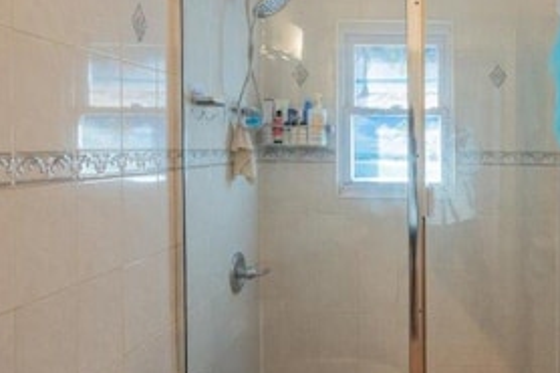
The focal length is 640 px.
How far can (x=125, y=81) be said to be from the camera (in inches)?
74.2

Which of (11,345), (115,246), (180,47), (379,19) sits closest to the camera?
(11,345)

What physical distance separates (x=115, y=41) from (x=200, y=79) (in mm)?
651

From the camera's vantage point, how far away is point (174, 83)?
7.45ft

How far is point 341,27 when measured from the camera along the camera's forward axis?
292cm

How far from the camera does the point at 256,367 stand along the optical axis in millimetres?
2932

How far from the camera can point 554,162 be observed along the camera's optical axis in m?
2.52

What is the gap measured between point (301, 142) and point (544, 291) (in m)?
1.27

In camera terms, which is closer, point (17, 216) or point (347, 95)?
point (17, 216)

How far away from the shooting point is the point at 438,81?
8.23ft

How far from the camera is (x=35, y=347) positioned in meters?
1.41

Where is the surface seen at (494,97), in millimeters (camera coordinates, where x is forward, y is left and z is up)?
(2570, -881, 366)

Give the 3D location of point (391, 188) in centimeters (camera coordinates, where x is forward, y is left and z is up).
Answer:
(288, -51, -1)

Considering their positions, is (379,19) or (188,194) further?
(379,19)

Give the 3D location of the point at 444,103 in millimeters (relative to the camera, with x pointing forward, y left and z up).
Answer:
(2515, -654, 328)

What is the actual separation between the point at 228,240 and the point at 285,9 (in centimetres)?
103

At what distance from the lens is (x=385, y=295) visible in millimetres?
2832

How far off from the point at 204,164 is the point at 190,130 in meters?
0.17

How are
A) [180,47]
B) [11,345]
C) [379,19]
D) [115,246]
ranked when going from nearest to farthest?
1. [11,345]
2. [115,246]
3. [180,47]
4. [379,19]

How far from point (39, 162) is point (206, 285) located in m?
1.10

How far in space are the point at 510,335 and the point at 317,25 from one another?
64.0 inches

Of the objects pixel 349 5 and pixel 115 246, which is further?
pixel 349 5

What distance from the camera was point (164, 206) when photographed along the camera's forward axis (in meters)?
2.16
